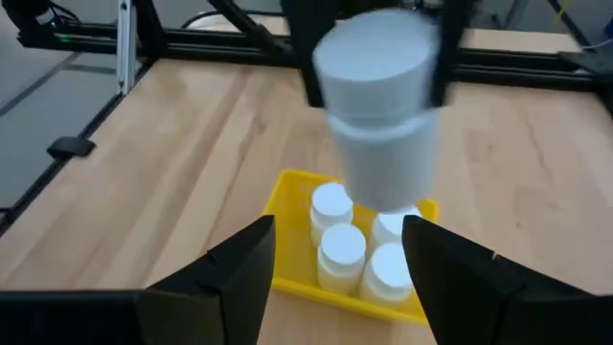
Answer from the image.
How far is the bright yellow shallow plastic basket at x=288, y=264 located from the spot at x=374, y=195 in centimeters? About 21.2 centimeters apart.
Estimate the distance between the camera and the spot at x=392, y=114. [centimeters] Depth: 9.6 centimeters.
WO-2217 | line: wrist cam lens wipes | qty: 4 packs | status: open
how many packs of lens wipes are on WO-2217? WO-2217 lists 4 packs of lens wipes.
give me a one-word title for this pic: Bottles
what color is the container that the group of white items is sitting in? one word Yellow
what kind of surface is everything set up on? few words Light wooden tabletop
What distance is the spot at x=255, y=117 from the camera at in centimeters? Estimated at 44.8 centimeters.
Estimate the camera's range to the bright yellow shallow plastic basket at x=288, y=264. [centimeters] Looks like 30.9 centimeters.
